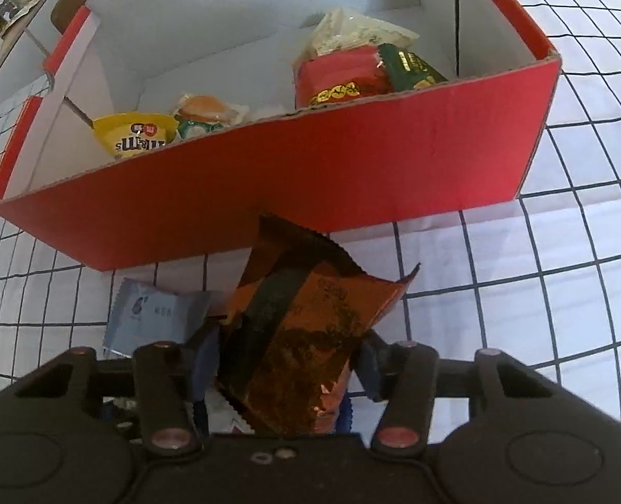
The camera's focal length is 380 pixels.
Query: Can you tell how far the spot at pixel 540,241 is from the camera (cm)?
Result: It's about 18.5 centimeters away.
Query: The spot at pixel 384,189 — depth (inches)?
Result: About 6.7 inches from the camera.
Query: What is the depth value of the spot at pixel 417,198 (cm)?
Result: The depth is 18.4 centimeters.
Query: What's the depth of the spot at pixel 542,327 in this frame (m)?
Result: 0.169 meters.
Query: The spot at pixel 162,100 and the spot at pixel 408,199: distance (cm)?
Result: 24.1 centimeters or so.
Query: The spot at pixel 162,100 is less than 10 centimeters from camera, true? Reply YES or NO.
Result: NO.
